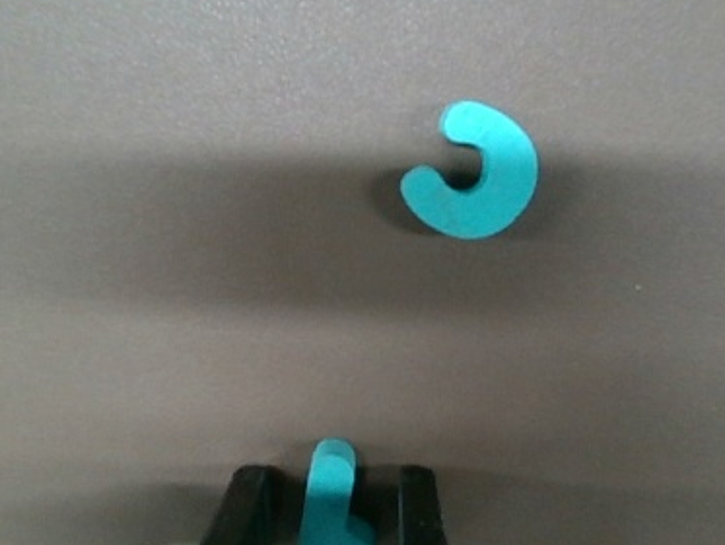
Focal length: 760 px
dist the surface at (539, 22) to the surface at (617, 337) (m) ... 0.064
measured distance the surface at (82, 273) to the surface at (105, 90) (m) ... 0.036
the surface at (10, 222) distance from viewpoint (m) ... 0.147
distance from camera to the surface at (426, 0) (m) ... 0.136
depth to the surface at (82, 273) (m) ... 0.149
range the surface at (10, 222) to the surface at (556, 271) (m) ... 0.107
